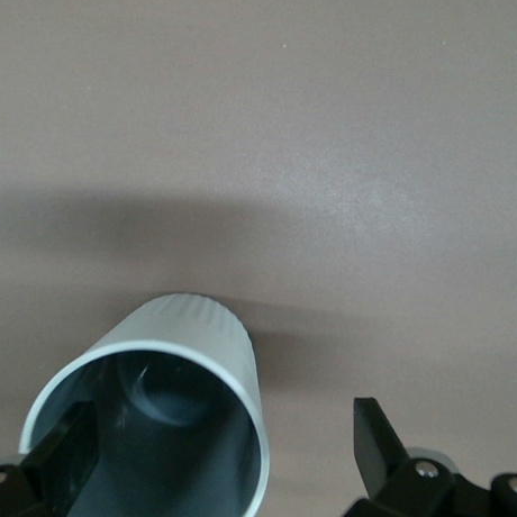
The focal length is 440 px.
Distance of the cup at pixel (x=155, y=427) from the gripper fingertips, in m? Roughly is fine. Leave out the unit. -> 0.07
